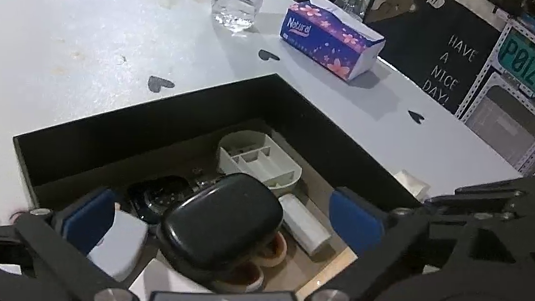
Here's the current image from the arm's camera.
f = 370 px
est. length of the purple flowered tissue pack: 5 inches
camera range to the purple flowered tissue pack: 17 inches
